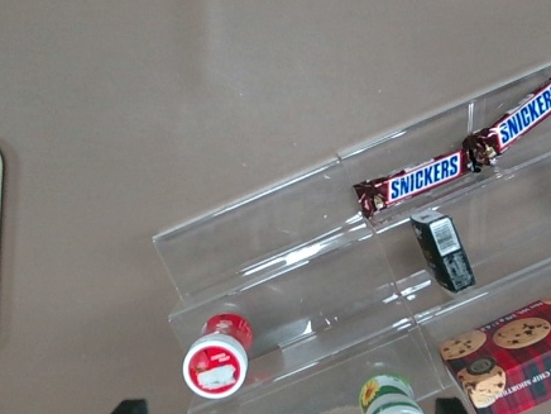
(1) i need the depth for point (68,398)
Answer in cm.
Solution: about 60.4cm
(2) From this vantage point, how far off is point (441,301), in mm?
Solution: about 549mm
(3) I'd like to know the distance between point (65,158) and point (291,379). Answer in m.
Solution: about 0.342m
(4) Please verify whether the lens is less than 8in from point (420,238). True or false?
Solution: false
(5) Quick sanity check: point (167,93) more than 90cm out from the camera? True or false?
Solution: false
